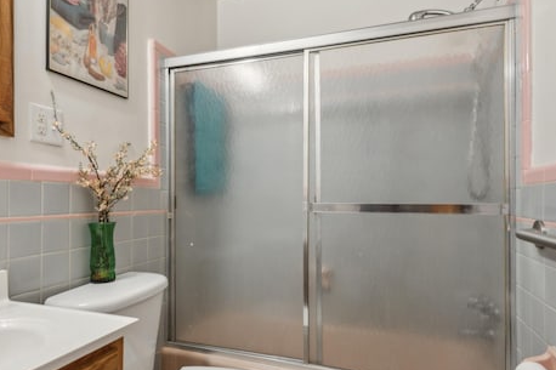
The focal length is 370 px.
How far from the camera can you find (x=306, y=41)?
1.63 meters

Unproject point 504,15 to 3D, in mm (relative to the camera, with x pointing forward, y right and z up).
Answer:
(1428, 795, 599)

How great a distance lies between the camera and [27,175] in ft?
3.51

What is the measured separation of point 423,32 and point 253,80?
0.71 metres

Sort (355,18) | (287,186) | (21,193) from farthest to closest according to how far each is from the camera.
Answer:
1. (355,18)
2. (287,186)
3. (21,193)

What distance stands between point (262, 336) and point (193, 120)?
108cm

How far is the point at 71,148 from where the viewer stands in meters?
1.25

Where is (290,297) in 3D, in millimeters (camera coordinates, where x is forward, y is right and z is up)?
(1618, 52, -502)

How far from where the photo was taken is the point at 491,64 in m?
1.45

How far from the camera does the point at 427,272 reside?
147 cm

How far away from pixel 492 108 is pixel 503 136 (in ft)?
0.36

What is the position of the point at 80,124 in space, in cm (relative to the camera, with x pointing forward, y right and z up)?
(130, -73, 22)

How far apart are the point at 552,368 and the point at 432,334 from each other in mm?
447

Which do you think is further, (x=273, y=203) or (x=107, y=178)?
(x=273, y=203)

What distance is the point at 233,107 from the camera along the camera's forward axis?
5.70ft

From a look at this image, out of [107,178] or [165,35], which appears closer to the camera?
[107,178]

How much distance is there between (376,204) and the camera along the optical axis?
4.99 ft

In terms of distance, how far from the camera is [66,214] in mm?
1201

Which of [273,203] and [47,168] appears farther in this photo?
[273,203]

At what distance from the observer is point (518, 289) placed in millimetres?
1353

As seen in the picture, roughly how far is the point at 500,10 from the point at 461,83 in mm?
269

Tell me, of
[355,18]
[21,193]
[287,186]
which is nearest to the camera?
[21,193]

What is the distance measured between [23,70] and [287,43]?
103cm
